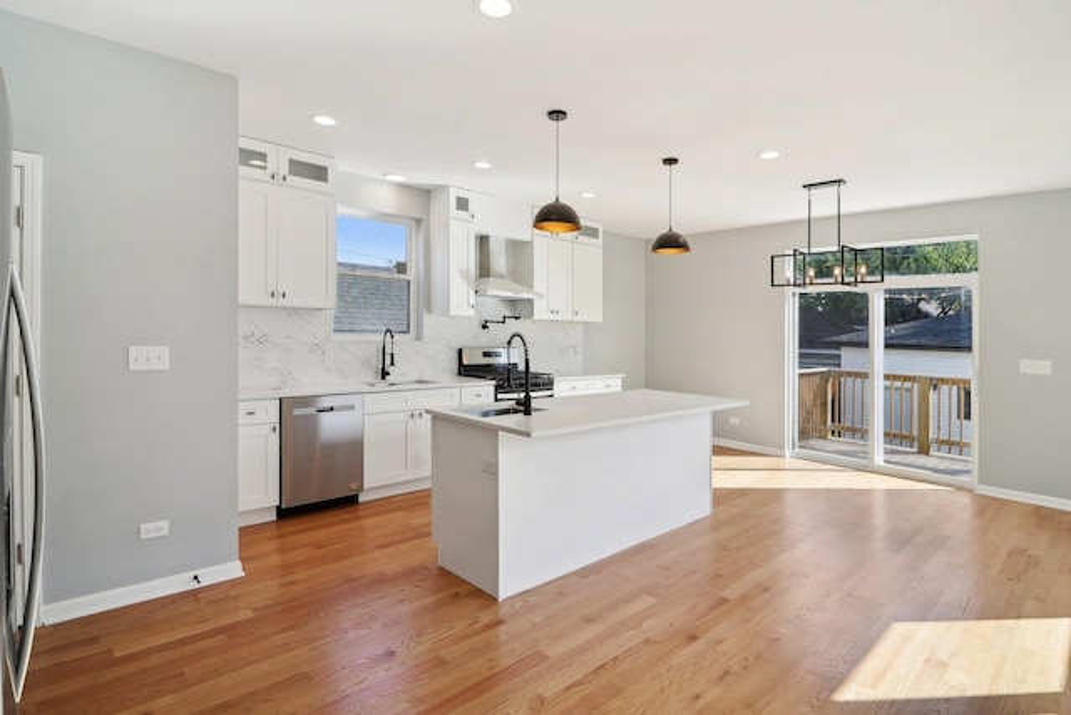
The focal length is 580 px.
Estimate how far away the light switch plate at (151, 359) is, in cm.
285.9
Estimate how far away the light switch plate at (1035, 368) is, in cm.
484.8
